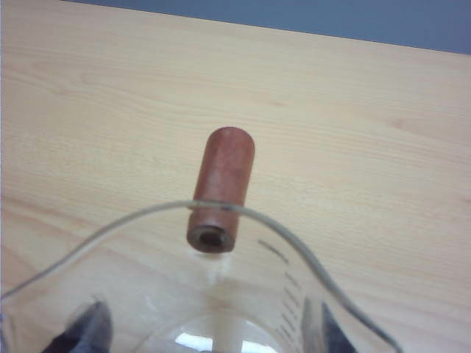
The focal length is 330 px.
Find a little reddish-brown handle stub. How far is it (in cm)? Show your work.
Pixel: (221, 190)
Edges: (196, 185), (245, 196)
Apparent span = sqrt((245 - 196)**2 + (196 - 185)**2) = 50 px
True span ~ 1.5 cm
Depth = focal length * true span / apparent span = 330 * 1.5 / 50 = 9.9 cm
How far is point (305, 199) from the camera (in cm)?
18.6
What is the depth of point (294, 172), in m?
0.204
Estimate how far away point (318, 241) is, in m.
0.164
